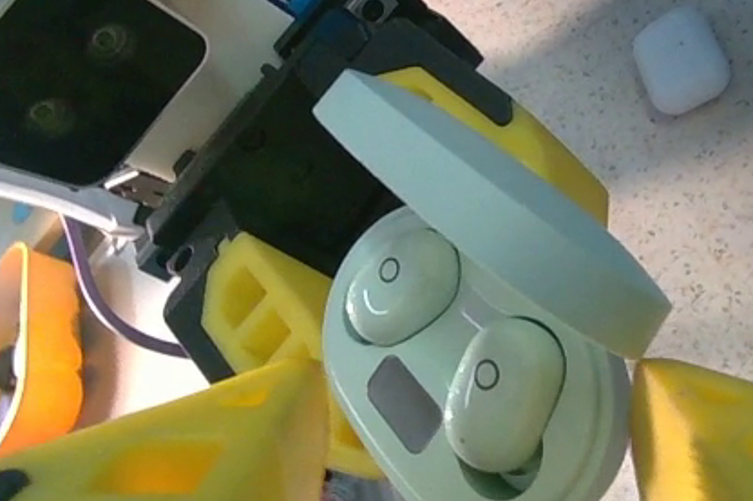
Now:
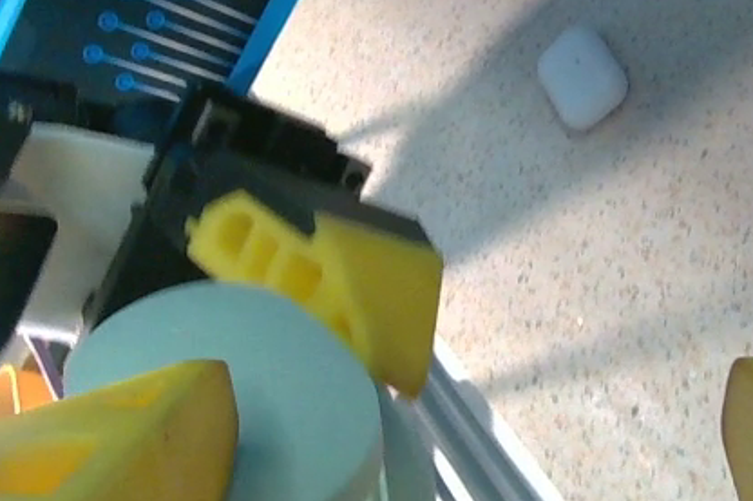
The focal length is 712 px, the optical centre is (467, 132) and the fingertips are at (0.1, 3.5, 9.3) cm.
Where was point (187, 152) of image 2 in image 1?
[351, 19]
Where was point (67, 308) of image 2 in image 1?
[161, 159]
